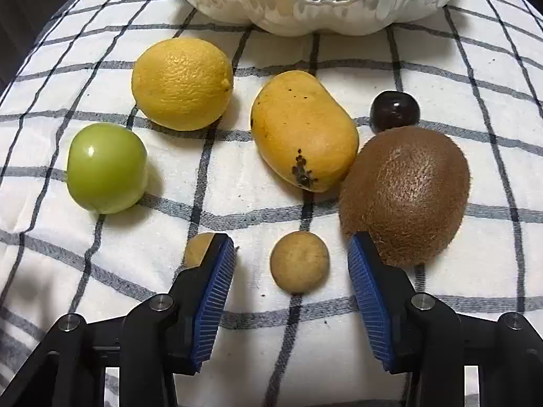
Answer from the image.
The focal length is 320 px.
Is the brown kiwi at pixel (405, 187) or is the yellow mango the farther one from the camera?
Answer: The yellow mango
Estimate how far the green fruit at pixel (106, 160) lies from the yellow mango at pixel (304, 134) in the physical scene.
Answer: ~94 mm
Quick check: width of the yellow mango?
Answer: ~46 mm
